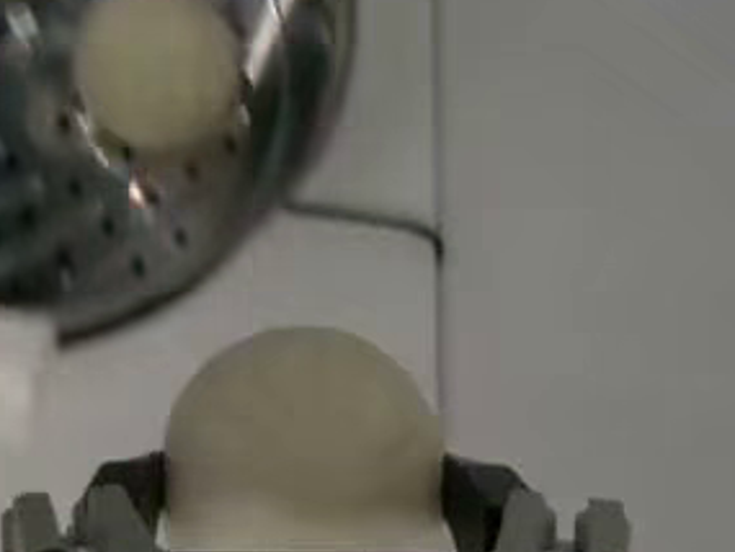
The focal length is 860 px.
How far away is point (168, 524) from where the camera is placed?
0.726 ft

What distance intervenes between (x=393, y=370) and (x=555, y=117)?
1.691 ft

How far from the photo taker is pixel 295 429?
223mm

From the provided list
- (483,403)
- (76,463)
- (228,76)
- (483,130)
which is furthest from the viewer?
(483,130)

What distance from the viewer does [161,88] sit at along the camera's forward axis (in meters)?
0.36

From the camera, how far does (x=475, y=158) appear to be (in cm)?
66.0

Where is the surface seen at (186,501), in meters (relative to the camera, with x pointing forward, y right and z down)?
(0.220, -0.048, 0.059)

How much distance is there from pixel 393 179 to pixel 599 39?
246mm

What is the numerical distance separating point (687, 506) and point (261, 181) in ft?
1.51

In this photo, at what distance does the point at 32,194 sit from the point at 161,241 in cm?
5.9

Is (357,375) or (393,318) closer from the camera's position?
(357,375)

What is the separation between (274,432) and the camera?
0.729 feet

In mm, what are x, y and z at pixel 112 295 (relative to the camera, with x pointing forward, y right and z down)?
(354, -109, 8)

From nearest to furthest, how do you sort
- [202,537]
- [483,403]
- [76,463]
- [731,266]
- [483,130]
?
1. [202,537]
2. [76,463]
3. [483,403]
4. [483,130]
5. [731,266]

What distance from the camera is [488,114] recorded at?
67.3 centimetres

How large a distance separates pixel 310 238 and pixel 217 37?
0.24 metres

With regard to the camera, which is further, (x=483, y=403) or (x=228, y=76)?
(x=483, y=403)

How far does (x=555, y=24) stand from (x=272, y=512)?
610 mm

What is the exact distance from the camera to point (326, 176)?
61.2 cm

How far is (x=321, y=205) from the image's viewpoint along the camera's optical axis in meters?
0.60

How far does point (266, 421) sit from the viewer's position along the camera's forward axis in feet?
0.73

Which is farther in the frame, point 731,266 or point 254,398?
point 731,266

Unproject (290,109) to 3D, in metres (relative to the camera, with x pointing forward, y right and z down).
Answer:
(0.381, -0.036, -0.074)
